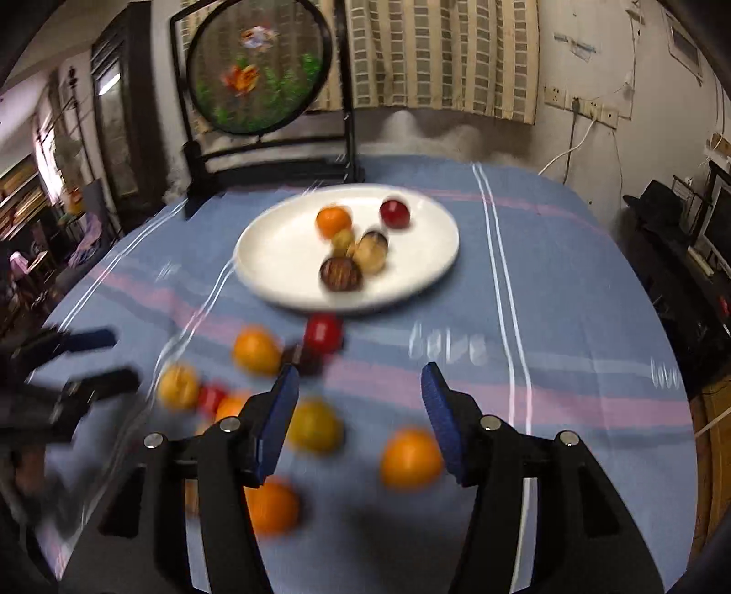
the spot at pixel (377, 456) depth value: 16 cm.
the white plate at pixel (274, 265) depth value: 31 cm.
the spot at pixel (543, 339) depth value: 21 cm.
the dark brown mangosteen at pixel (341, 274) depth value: 25 cm.
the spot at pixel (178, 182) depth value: 123 cm.
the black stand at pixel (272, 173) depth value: 47 cm.
